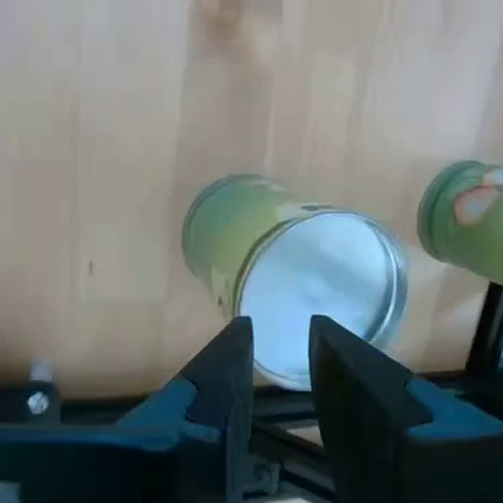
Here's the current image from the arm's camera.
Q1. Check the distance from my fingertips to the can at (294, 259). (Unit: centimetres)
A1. approx. 5.7 centimetres

